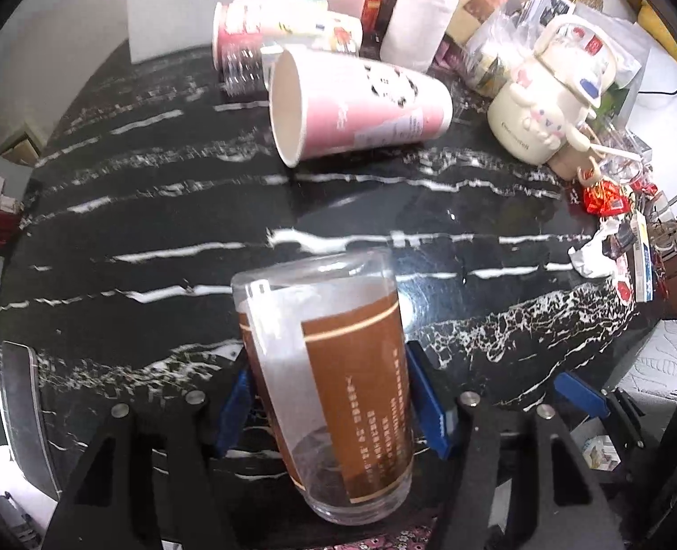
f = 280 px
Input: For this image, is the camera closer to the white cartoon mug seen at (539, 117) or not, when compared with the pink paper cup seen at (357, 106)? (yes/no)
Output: no
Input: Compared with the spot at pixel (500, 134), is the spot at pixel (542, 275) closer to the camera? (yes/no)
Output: yes
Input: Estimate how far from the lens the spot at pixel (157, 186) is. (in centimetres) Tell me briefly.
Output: Roughly 18.0 cm.
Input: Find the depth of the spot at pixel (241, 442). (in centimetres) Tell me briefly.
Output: Maybe 13.7 cm.
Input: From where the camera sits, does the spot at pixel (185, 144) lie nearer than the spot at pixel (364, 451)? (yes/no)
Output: no
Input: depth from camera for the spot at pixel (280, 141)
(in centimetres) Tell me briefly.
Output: Depth: 19.9 cm.
